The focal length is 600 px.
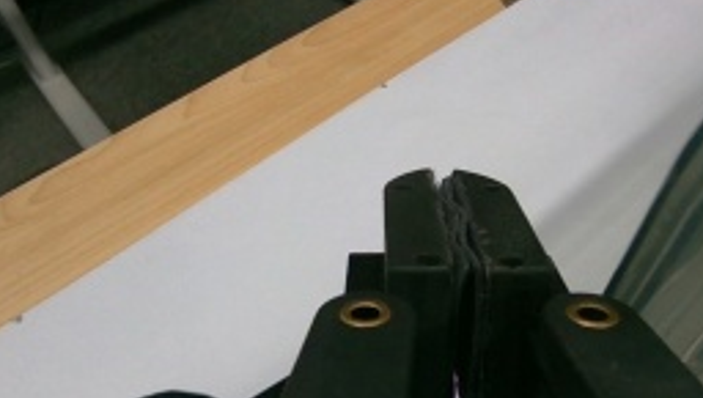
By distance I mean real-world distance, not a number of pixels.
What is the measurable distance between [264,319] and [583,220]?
13.9 cm

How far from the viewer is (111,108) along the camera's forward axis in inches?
57.03

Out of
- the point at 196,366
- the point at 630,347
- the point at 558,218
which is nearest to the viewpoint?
the point at 630,347

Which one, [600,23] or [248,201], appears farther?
[600,23]

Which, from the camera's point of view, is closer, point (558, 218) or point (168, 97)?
point (558, 218)

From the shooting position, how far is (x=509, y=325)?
82 mm

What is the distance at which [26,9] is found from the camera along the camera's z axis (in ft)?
5.851

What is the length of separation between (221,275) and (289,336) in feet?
0.143

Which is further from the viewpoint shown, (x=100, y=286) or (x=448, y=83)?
(x=448, y=83)

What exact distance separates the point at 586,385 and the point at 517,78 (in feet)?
0.905

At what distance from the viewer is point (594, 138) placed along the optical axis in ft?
0.920

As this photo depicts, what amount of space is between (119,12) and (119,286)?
166.8 cm

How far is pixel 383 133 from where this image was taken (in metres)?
0.298

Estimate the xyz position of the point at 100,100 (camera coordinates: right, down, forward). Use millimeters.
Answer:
(-585, -228, 1473)

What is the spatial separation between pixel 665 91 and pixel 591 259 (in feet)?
0.390

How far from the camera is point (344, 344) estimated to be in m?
0.070

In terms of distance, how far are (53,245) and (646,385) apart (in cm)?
29.7

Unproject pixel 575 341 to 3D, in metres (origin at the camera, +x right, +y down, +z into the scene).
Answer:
(0.027, 0.017, 0.068)

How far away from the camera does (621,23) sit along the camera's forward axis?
0.339 meters

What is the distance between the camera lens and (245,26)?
1.635 meters

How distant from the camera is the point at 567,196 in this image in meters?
0.258

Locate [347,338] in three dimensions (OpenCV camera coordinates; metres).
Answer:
(0.000, 0.017, 0.072)

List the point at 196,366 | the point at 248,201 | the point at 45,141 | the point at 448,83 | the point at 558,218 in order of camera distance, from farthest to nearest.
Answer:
the point at 45,141, the point at 448,83, the point at 248,201, the point at 558,218, the point at 196,366
